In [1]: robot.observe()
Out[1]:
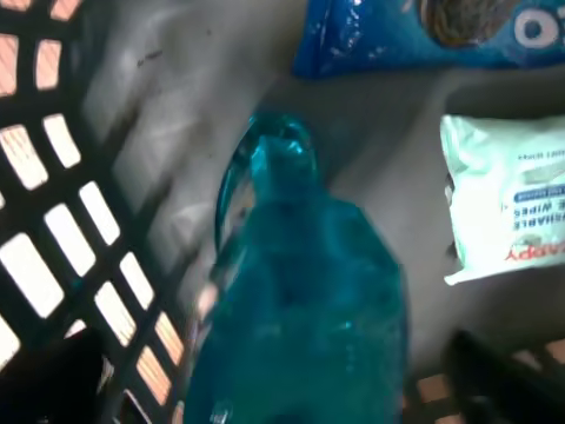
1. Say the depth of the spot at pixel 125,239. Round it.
7 inches
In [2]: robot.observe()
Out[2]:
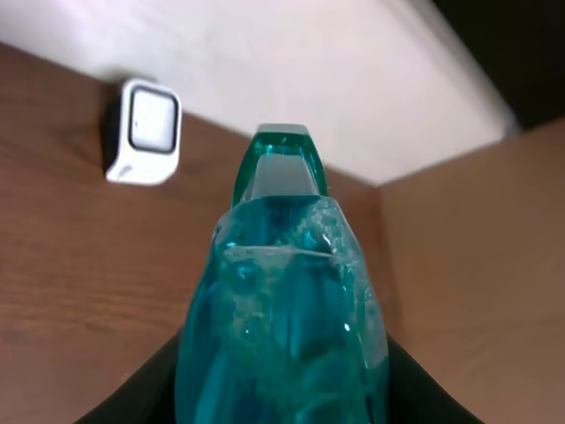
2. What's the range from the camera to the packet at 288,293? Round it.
3 inches
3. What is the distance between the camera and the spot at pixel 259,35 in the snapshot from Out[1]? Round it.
6 inches
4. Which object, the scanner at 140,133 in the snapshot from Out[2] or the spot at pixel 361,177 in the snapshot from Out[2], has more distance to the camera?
the spot at pixel 361,177 in the snapshot from Out[2]
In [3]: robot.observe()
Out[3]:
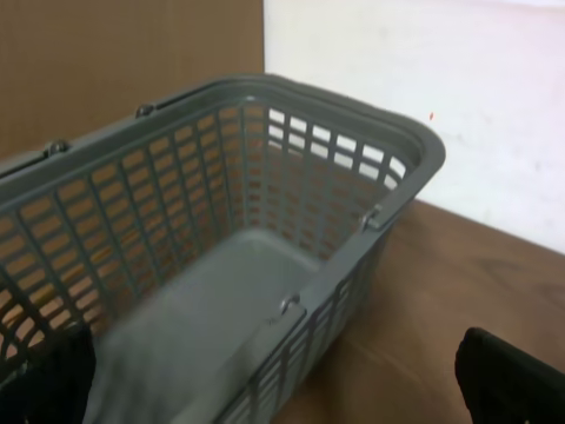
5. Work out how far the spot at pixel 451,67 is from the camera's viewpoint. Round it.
23 inches
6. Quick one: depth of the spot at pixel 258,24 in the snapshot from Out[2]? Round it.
19 inches
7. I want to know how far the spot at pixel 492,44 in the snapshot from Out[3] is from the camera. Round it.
22 inches
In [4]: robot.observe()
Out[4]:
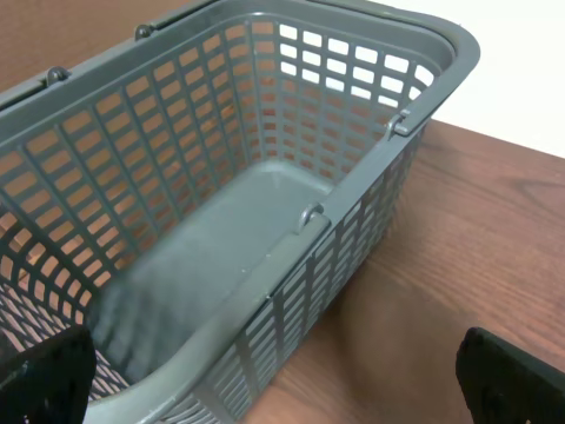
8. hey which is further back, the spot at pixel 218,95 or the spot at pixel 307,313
the spot at pixel 218,95
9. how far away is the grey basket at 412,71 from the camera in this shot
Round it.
15 inches
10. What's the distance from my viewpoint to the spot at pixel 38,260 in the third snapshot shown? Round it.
14 inches
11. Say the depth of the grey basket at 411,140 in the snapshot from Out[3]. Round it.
15 inches
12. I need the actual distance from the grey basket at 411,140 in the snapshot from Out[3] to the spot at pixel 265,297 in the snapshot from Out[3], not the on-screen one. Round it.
11 inches
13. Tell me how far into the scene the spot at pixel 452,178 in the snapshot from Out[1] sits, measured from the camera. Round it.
7 inches
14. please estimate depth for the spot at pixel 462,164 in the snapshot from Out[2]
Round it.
38 inches
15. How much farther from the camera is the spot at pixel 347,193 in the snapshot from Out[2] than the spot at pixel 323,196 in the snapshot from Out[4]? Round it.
18 inches
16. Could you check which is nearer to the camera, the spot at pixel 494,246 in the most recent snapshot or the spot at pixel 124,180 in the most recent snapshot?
the spot at pixel 124,180 in the most recent snapshot
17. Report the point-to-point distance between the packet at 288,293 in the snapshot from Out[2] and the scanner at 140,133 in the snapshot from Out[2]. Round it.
19 inches
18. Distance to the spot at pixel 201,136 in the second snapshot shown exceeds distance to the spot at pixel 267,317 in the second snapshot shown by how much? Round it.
24 inches
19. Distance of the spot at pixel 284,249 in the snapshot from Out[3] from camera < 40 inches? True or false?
true
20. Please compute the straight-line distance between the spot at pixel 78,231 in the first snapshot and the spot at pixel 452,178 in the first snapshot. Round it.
6 inches
